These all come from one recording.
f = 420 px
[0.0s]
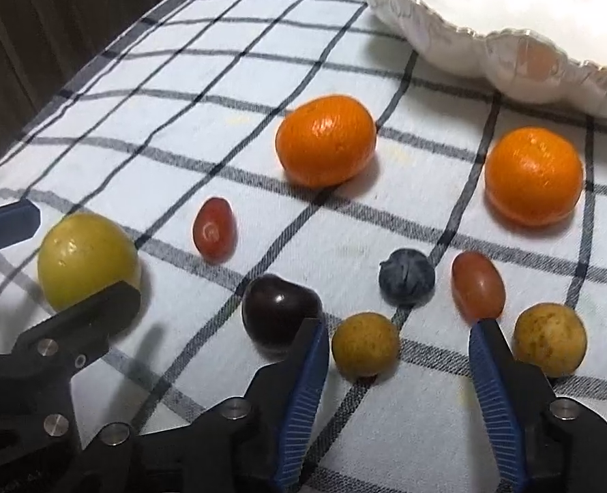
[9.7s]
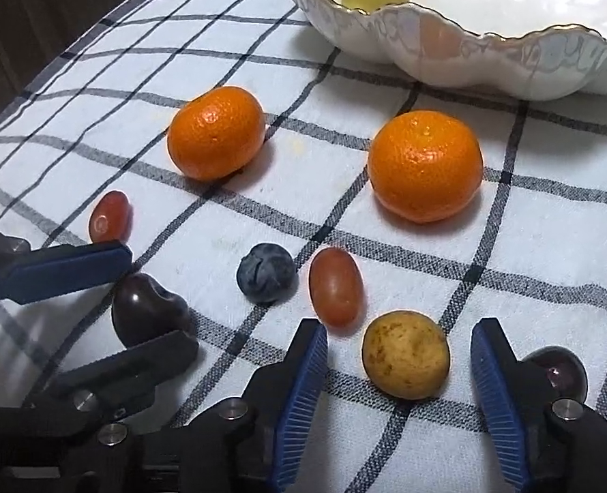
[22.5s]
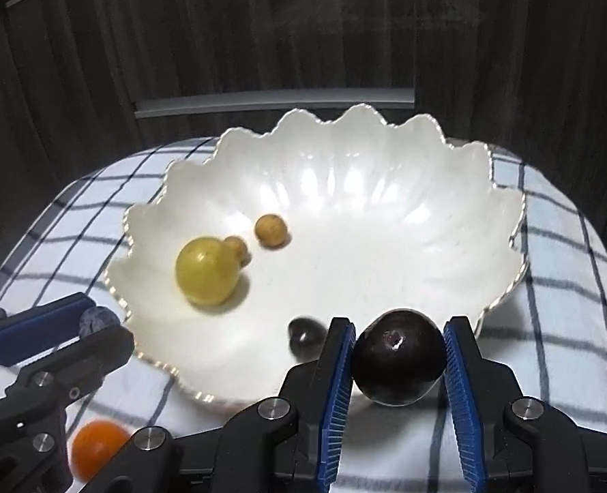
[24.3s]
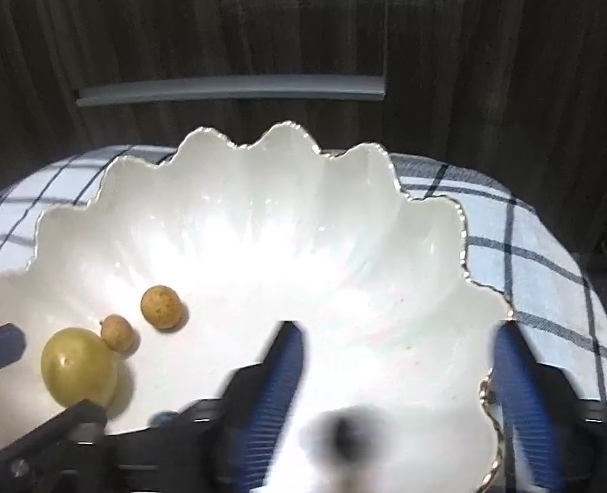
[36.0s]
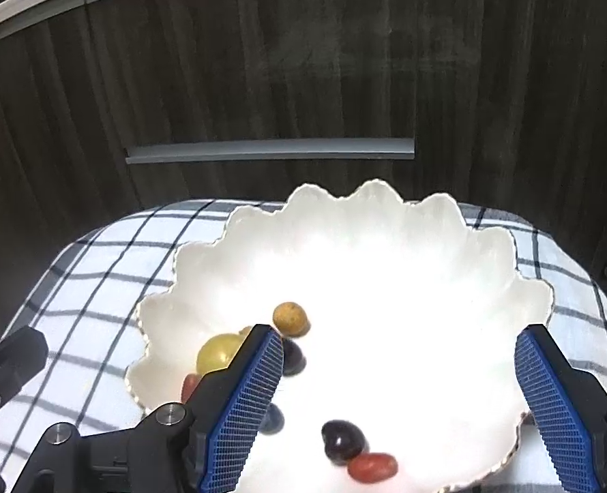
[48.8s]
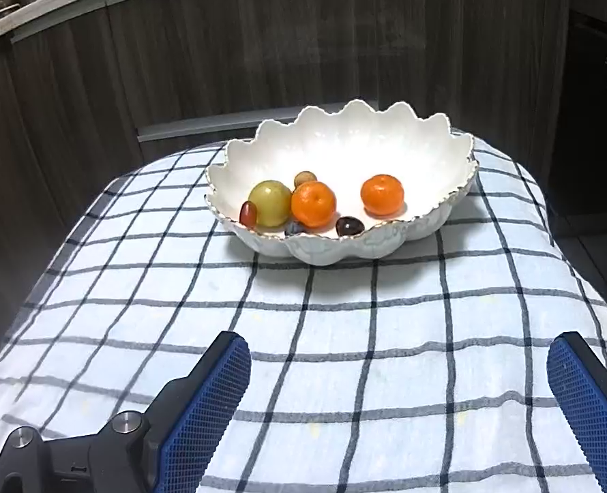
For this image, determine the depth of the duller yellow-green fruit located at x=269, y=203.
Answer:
422 millimeters
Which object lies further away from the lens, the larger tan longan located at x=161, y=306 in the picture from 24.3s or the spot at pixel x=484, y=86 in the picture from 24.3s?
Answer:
the spot at pixel x=484, y=86 in the picture from 24.3s
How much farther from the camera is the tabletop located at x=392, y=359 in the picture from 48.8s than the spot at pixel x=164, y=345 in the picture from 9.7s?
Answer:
167 millimeters
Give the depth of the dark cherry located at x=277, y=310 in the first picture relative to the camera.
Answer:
141 millimeters
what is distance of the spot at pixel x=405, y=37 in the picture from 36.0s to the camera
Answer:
557 millimeters
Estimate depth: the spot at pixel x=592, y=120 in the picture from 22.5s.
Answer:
589 millimeters
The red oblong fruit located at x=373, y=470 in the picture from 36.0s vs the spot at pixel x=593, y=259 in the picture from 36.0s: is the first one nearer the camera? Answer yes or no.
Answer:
yes
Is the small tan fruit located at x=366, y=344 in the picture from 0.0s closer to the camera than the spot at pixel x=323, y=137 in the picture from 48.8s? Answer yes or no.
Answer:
yes
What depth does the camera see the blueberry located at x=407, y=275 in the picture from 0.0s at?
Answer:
149 millimeters
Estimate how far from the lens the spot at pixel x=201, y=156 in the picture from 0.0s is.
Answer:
226 millimeters
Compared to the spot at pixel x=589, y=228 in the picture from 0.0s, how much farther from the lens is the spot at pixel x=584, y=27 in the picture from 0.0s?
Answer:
96 millimeters
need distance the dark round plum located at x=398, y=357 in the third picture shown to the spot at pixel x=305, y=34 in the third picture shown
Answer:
656 millimeters
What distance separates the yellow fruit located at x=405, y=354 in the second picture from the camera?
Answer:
111 millimeters
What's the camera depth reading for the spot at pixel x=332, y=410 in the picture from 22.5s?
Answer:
82 millimeters
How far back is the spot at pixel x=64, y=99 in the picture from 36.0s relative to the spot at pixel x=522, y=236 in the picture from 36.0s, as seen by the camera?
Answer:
385 millimeters
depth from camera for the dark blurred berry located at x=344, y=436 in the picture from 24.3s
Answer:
192 millimeters
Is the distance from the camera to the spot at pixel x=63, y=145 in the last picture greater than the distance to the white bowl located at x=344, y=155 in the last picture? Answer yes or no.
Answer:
yes
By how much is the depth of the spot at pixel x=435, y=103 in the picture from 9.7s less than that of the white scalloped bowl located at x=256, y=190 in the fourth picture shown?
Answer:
72 millimeters
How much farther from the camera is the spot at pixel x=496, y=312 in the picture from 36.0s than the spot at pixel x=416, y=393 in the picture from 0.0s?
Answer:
141 millimeters
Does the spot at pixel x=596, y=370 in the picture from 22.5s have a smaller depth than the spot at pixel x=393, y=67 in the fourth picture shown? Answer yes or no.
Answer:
yes
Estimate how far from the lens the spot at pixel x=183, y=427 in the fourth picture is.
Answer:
81 millimeters
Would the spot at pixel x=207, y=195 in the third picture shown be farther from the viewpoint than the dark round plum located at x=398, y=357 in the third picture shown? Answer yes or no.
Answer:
yes
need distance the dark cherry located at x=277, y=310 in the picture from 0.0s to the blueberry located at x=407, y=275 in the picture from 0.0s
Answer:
48 millimeters
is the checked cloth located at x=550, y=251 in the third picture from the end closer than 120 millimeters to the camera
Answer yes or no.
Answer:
no
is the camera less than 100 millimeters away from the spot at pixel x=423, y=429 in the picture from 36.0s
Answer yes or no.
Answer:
no
